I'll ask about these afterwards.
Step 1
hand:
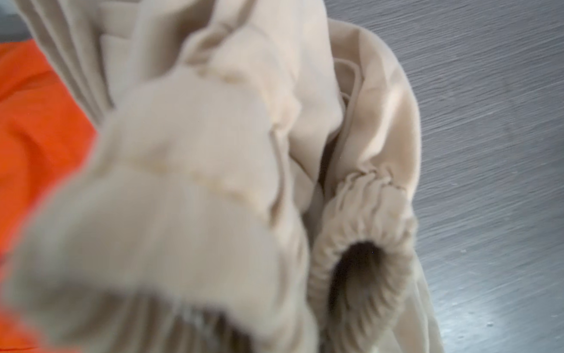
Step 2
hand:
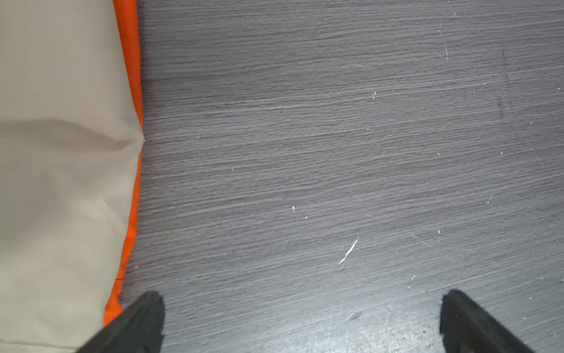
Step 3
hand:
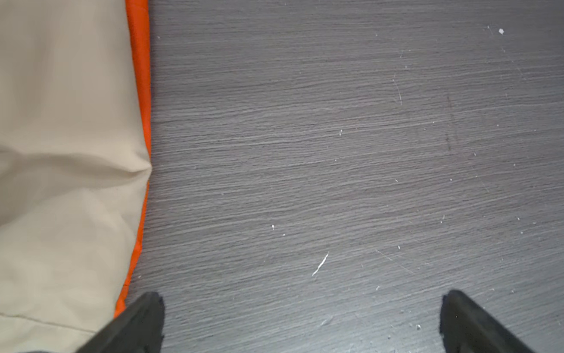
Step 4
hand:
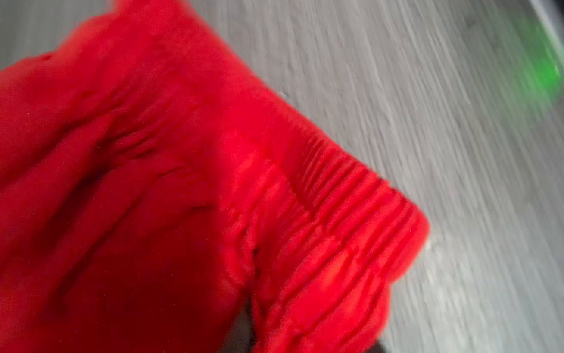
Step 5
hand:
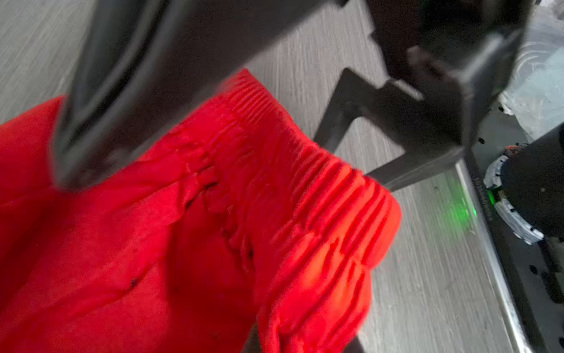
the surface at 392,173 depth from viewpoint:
12.2 centimetres
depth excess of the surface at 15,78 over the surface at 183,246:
5.0 centimetres
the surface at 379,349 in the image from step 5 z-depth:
17.7 centimetres
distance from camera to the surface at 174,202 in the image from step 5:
15.9 centimetres
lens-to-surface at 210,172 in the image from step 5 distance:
15.8 centimetres
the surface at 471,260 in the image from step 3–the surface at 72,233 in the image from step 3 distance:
35.9 centimetres
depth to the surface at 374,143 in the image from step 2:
24.3 centimetres
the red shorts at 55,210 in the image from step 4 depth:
12.2 centimetres
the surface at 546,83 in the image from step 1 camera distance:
29.2 centimetres
